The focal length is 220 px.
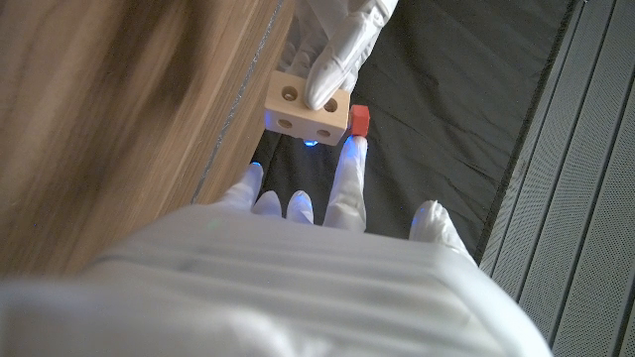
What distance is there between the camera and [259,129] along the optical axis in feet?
1.94

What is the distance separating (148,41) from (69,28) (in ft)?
0.19

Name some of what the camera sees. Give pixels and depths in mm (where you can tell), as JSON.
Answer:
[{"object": "block", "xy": [305, 109], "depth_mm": 139}, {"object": "red-headed screw", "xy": [359, 120]}]

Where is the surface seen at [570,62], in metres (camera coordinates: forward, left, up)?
(1.508, -1.686, 0.772)

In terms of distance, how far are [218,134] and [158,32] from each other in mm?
194

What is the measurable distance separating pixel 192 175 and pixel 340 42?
300mm

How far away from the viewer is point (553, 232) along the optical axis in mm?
1235

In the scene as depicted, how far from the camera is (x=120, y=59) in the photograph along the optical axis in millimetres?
171

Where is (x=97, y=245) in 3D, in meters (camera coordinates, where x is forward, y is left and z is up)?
(0.224, 0.225, -0.055)

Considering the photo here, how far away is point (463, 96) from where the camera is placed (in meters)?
0.75

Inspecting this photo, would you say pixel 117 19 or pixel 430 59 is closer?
pixel 117 19

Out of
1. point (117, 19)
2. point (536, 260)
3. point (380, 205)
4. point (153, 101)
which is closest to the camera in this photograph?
point (117, 19)

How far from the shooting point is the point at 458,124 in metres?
0.74

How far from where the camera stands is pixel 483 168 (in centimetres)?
75.3

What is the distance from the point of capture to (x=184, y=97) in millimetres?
257

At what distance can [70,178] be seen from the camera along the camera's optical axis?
0.17m

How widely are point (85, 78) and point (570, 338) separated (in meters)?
1.75

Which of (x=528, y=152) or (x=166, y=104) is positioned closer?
(x=166, y=104)
